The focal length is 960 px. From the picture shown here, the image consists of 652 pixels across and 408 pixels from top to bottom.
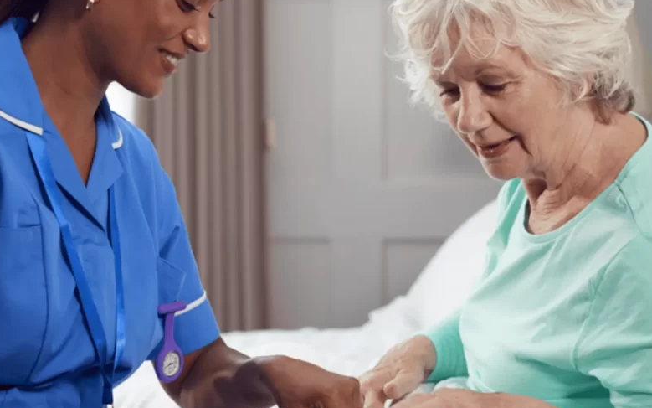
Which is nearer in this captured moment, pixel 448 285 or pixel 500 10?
pixel 500 10

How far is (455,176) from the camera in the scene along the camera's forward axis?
3.22 m

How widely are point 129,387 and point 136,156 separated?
1.77 ft

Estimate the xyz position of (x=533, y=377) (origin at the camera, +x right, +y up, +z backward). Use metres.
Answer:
(0.28, -0.23, -1.29)

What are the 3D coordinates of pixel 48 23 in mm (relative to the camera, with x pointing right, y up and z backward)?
(-346, 224, -1186)

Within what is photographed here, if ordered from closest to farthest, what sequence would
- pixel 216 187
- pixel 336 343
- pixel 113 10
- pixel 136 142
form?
pixel 113 10 < pixel 136 142 < pixel 336 343 < pixel 216 187

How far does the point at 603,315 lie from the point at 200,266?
2074 mm

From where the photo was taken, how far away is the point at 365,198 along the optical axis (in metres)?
3.22

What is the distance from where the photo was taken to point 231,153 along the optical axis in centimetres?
311

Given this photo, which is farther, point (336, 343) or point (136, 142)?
point (336, 343)

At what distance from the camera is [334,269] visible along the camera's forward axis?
324cm

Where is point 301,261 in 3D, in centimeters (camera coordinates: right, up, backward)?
(-8, -20, -324)

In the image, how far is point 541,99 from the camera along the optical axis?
1304 millimetres

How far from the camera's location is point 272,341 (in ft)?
6.60

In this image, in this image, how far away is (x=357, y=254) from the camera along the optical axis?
323 centimetres

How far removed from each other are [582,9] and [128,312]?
2.37 feet

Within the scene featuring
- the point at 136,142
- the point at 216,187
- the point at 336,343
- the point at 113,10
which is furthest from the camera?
the point at 216,187

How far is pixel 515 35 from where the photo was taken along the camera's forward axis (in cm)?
127

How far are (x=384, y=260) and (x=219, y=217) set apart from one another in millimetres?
576

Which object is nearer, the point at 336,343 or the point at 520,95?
the point at 520,95

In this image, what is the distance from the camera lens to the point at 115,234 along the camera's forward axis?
1.19 metres

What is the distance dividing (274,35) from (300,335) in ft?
4.27

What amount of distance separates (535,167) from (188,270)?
1.70 ft
